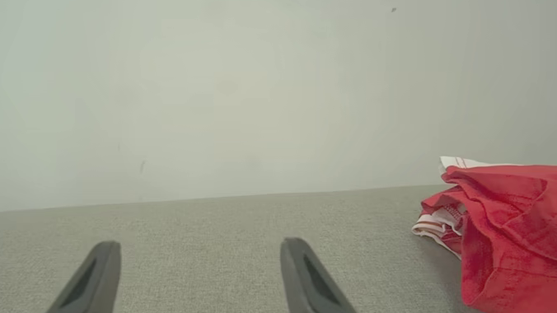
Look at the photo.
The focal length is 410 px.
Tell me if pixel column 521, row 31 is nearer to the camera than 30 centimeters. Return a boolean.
False
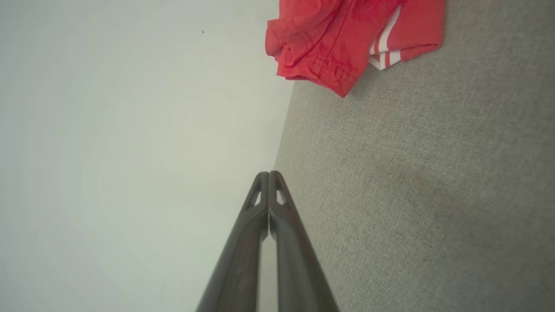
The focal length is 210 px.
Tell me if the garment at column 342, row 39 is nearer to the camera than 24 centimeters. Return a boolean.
True
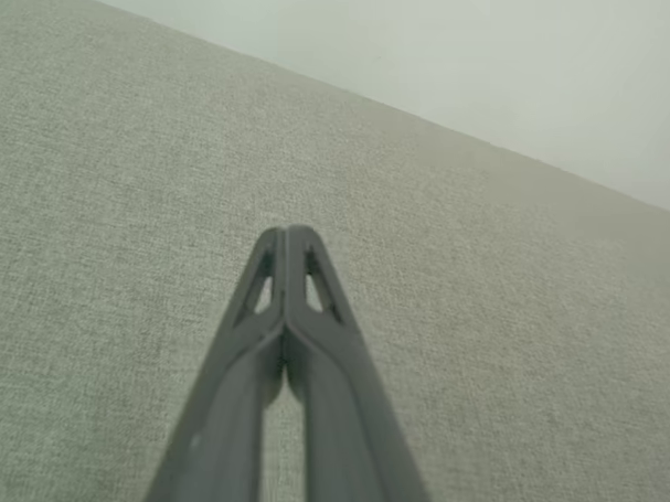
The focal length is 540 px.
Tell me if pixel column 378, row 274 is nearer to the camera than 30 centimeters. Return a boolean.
True
